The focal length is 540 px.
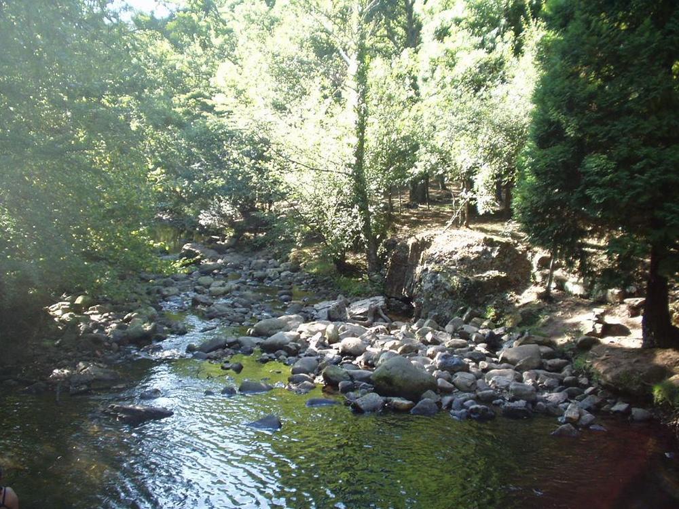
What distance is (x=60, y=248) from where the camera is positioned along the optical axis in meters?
9.66

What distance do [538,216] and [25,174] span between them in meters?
9.46

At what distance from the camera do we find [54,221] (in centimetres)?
989

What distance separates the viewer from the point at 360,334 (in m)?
13.9

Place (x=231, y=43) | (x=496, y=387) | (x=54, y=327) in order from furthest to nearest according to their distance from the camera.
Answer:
1. (x=231, y=43)
2. (x=54, y=327)
3. (x=496, y=387)

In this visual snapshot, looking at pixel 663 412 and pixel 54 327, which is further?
pixel 54 327

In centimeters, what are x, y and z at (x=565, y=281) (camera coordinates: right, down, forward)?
(592, 72, 1423)

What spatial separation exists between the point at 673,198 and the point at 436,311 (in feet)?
25.1

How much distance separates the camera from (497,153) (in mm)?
16281

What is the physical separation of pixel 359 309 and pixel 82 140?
9.14 m

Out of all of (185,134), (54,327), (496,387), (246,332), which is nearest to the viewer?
(496,387)

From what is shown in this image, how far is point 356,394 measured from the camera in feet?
33.2

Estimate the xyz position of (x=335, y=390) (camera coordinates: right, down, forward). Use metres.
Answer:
(-0.07, 2.64, 10.55)

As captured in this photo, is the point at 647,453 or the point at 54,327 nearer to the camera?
the point at 647,453

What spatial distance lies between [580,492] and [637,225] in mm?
4763

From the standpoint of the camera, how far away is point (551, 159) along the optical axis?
9.92m

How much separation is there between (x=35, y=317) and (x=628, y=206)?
38.9 ft

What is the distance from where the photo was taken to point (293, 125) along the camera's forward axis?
21109 millimetres

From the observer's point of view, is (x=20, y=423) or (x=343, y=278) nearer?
(x=20, y=423)

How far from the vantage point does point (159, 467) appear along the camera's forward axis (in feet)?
24.3

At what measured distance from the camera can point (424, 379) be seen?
33.3 ft

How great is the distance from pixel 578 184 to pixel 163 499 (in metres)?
8.47

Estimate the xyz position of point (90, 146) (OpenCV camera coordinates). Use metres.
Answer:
(-4.61, -1.99, 10.08)
